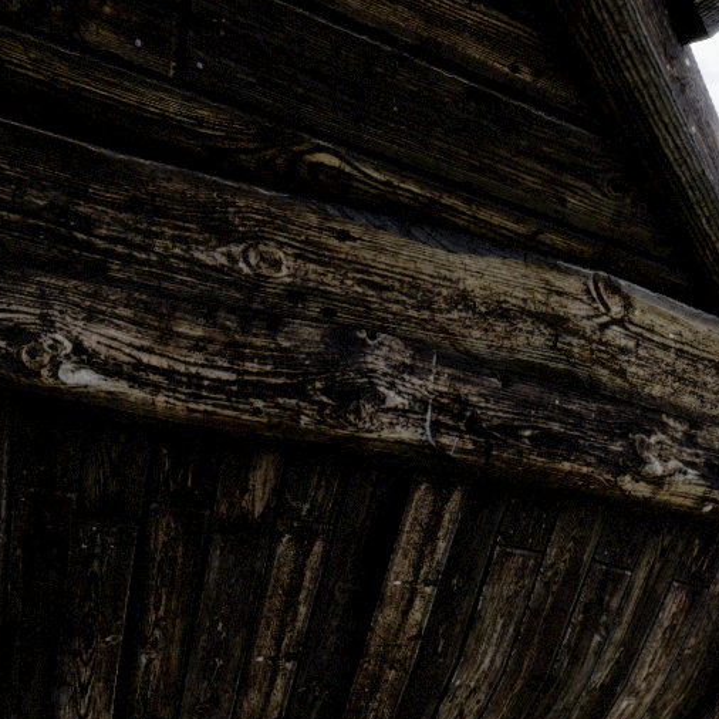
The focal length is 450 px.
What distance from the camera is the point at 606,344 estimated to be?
1653 mm

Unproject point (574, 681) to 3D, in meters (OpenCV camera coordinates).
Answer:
(1.07, 1.60, 2.14)

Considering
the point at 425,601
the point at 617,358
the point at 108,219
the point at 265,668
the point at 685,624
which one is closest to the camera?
the point at 108,219

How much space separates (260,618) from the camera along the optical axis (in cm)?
191

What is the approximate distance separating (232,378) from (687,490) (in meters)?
1.83

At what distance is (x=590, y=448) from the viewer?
5.42 ft

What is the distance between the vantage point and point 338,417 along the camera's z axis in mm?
1506

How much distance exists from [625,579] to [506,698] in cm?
84

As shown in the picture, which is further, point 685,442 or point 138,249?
point 685,442

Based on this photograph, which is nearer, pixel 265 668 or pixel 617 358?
pixel 617 358

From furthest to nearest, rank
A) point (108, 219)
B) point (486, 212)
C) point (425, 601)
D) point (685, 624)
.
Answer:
point (685, 624), point (425, 601), point (486, 212), point (108, 219)

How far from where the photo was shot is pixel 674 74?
4.34 ft

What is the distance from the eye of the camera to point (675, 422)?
176 cm

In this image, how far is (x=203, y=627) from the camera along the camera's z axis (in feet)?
6.05

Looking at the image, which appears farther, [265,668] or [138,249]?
[265,668]

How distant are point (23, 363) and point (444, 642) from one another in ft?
6.50

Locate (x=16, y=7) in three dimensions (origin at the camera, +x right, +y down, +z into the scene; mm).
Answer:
(-909, -934, 1305)

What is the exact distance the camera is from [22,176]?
140 centimetres

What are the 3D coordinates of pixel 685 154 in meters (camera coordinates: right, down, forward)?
(1.04, -0.65, 1.41)

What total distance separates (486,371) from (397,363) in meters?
0.34

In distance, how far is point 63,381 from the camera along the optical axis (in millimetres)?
1452

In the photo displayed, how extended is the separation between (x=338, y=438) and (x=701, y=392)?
4.84 ft

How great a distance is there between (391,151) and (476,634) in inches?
80.7
